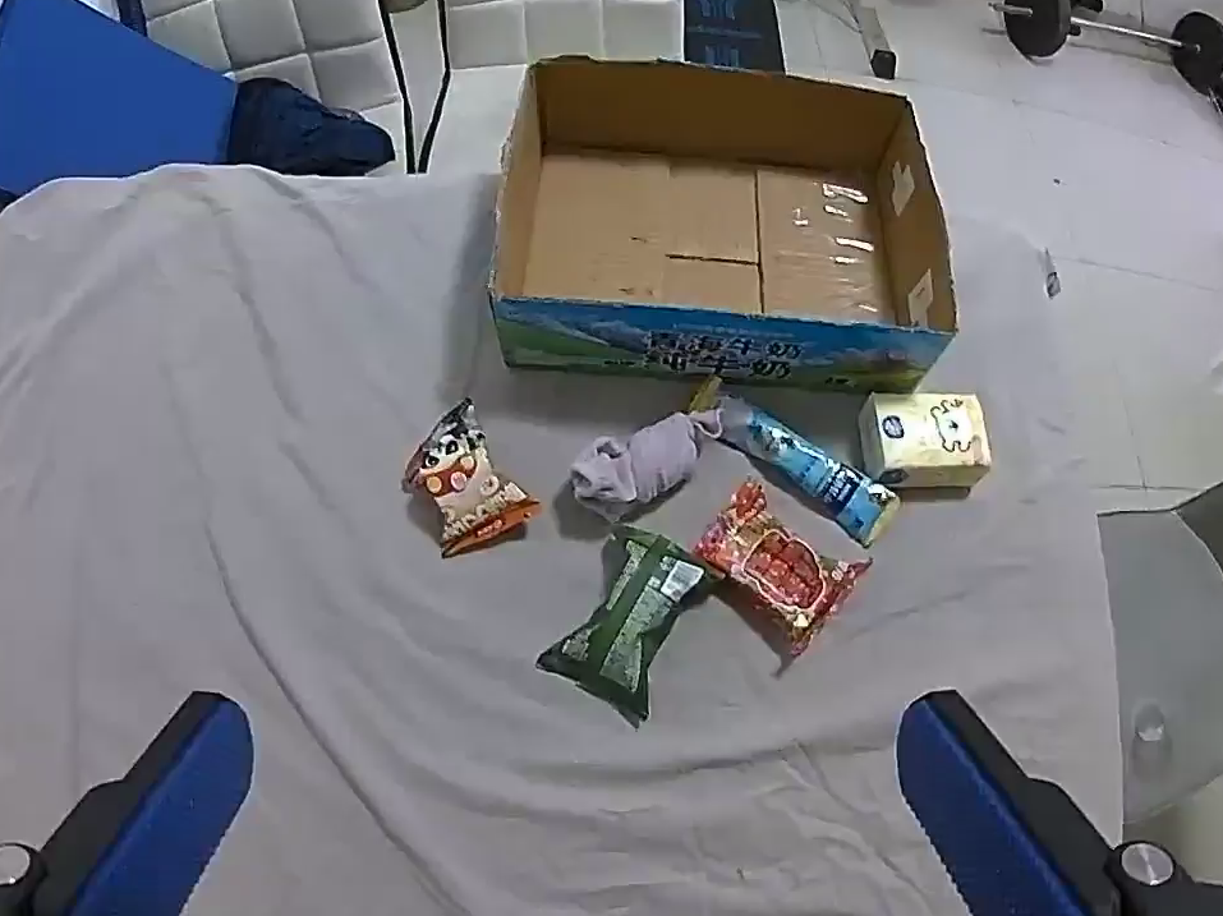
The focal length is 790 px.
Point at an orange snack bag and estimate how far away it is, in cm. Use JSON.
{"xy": [469, 483], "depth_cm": 52.1}
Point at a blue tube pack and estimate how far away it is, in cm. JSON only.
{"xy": [805, 470], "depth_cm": 55.3}
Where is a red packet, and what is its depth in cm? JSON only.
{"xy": [776, 564], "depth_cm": 52.2}
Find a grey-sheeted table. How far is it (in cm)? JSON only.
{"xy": [160, 391], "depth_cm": 57.8}
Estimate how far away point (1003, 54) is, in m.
1.862
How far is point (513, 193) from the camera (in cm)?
55.5
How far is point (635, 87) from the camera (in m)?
0.607
